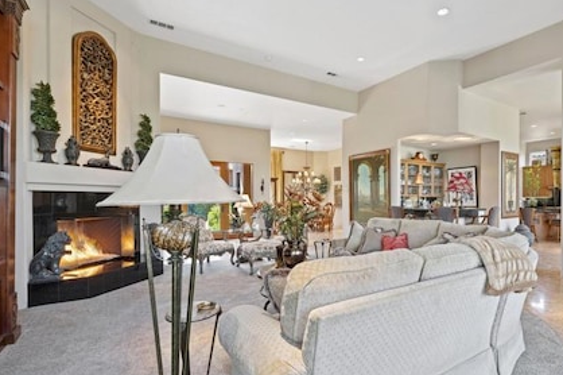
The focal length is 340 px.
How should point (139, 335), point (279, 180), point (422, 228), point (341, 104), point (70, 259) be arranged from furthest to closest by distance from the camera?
point (279, 180) > point (341, 104) > point (70, 259) > point (422, 228) > point (139, 335)

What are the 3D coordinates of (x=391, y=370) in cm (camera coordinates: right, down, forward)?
(48, 79, 139)

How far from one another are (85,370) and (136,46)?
482 cm

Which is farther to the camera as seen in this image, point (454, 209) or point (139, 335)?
point (454, 209)

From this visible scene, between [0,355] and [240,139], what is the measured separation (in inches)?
284

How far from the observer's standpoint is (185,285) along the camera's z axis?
188 inches

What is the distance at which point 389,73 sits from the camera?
7042 millimetres

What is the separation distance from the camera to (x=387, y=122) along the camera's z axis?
24.3 ft

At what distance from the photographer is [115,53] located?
5416mm

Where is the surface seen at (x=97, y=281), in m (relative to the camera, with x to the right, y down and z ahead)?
(-2.17, 1.15, 4.54)

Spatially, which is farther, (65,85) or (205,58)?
(205,58)

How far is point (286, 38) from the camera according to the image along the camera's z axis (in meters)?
5.79

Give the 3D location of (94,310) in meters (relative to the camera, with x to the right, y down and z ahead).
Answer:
(-1.91, 1.31, 3.93)

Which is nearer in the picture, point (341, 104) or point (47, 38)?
point (47, 38)

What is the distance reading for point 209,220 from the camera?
9.51m

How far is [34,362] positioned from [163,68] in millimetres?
4611

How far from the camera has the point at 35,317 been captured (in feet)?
12.5

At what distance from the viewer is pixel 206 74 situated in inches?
252

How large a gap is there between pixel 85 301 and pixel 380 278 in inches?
158

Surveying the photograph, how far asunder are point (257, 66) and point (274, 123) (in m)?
2.40

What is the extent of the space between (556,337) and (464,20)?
437 cm

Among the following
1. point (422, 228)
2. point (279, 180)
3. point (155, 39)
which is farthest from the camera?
point (279, 180)

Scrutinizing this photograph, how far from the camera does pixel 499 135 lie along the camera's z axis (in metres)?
6.84
